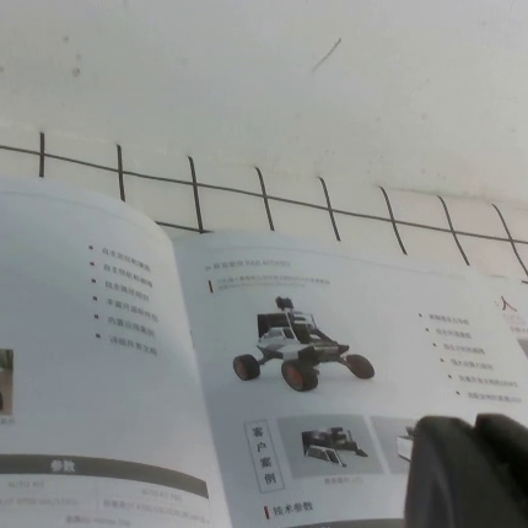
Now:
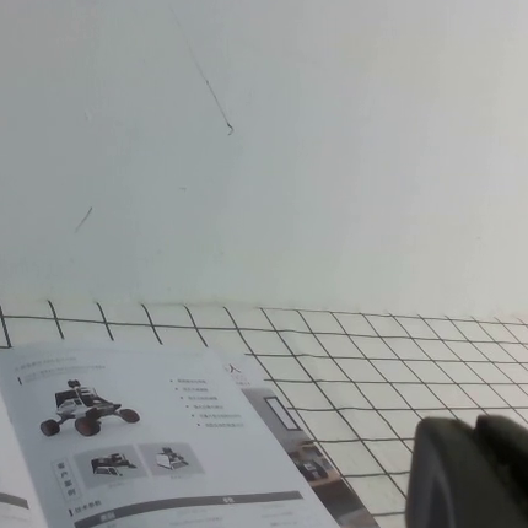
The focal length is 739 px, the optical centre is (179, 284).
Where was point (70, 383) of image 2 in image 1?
[279, 302]
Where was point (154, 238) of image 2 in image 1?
[423, 98]
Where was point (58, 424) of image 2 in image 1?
[258, 363]
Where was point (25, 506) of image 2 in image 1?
[203, 493]
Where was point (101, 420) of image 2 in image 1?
[319, 368]
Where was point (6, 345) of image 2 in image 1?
[197, 227]
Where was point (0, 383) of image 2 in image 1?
[185, 286]
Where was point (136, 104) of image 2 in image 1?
out of view
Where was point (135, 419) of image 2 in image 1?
[368, 373]
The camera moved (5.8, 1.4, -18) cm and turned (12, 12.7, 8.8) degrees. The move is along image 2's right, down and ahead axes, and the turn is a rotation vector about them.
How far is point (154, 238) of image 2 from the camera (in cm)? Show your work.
Match in image 1: (423, 98)
Lens distortion: small
Without the rotation = (423, 98) rotated by (-12, -12.7, -8.8) degrees = (229, 241)
Shift in x = 229 - 154 = 75 px
Pixels from centre = 229 - 179 = 50 px
Depth = (focal length * move right - pixels from centre * move ahead) / shift = (739 * 5.8 - 50 * (-18)) / 75 = (4286.2 - (-900)) / 75 = 5186.2 / 75 = 69.1 cm
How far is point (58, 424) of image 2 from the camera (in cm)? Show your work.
Match in image 1: (258, 363)
Lens distortion: small
Without the rotation = (258, 363) rotated by (-12, -12.7, -8.8) degrees = (117, 524)
Shift in y = 524 - 424 = 100 px
Pixels from centre = 524 - 284 = 240 px
Depth = (focal length * move down - pixels from centre * move ahead) / shift = (739 * 1.4 - 240 * (-18)) / 100 = (1034.6 - (-4320)) / 100 = 5354.6 / 100 = 53.5 cm
